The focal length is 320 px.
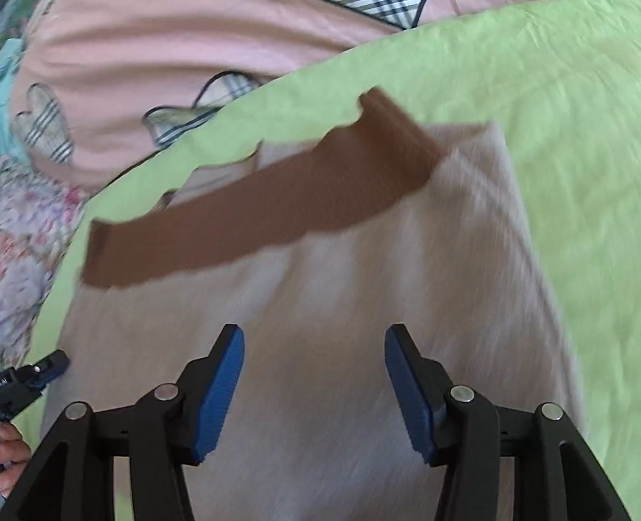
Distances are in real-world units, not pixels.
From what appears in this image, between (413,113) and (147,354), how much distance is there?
288mm

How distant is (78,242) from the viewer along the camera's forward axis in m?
0.475

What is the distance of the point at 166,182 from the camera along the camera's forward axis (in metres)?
0.384

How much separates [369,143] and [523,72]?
154 millimetres

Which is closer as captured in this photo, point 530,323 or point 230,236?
point 530,323

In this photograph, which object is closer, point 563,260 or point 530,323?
point 530,323

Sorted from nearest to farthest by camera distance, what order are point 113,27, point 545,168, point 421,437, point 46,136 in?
1. point 421,437
2. point 545,168
3. point 113,27
4. point 46,136

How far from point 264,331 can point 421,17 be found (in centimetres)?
34.6

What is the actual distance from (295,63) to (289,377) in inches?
13.37

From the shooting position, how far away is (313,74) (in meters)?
0.313

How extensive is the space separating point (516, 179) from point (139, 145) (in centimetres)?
51.7

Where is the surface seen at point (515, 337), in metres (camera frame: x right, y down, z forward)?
(0.077, 0.031, 0.108)

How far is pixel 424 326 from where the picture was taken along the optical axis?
0.467ft

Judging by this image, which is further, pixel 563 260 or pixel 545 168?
pixel 545 168

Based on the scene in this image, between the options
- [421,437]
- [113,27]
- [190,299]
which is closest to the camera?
[421,437]

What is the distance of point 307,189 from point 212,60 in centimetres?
24.7

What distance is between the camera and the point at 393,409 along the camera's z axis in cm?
12.3

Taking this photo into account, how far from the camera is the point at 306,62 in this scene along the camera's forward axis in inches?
12.94

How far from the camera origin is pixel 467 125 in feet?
0.635

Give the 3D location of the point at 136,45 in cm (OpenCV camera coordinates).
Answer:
(-23.5, -27.4, 29.4)

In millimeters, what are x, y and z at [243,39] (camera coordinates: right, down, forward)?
(-89, -259, 307)

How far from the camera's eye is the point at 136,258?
0.943 feet

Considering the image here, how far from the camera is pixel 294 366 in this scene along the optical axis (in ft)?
0.532
